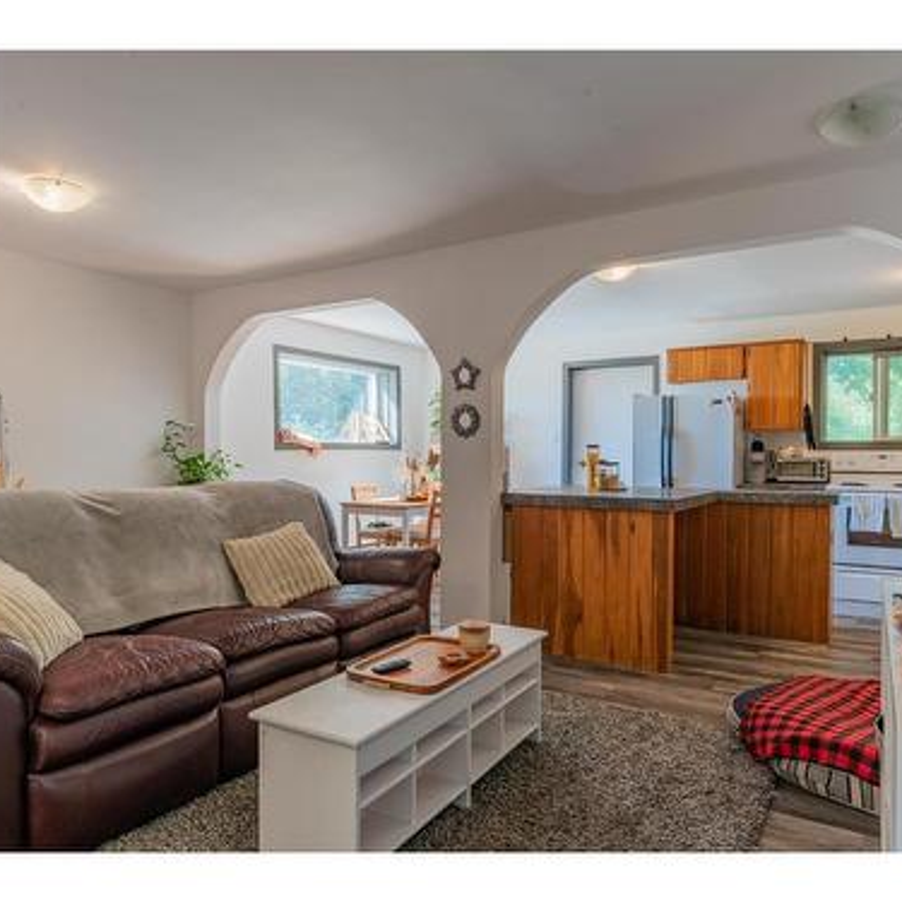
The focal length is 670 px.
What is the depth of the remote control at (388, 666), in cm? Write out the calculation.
Opposite edges: (371, 671), (411, 661)
True size across the view ≈ 13.4 cm
Size in pixels = √((411 − 371)² + (671 − 661)²) = 41 px
Depth = focal length × true size ÷ size in pixels = 670 × 13.4 ÷ 41 = 219.0 cm
